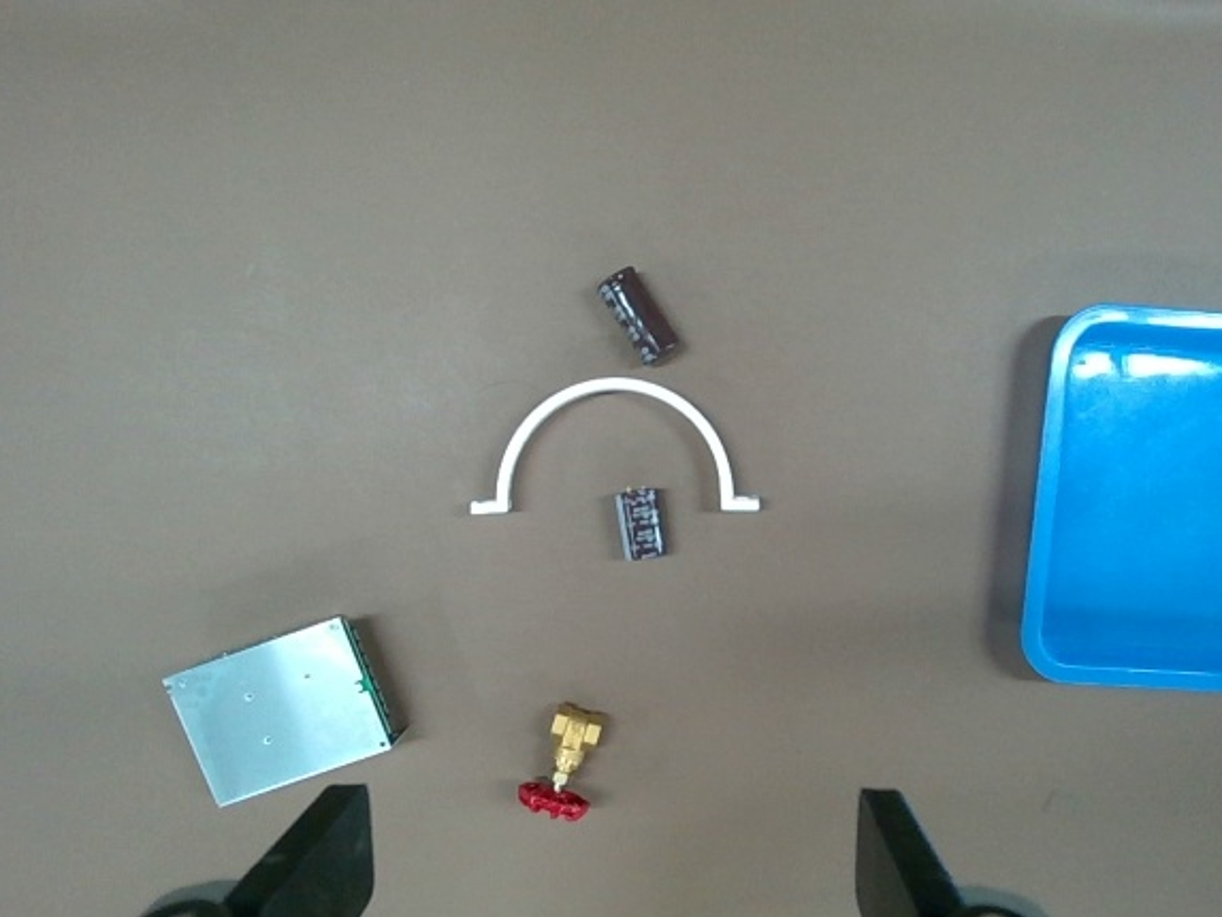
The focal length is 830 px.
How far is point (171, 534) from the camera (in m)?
0.585
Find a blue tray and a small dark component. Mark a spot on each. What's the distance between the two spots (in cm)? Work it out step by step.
Blue tray: at (1186, 510), depth ≈ 60.4 cm
Small dark component: at (623, 288), depth ≈ 55.1 cm
Difference across the image ≈ 43.7 cm
Depth difference = 60.4 - 55.1 = 5.3 cm
Distance = √(difference across the image² + depth difference²) = √(43.7² + 5.3²) = 44.0 cm
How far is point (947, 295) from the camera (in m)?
0.583
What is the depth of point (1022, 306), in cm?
58.5
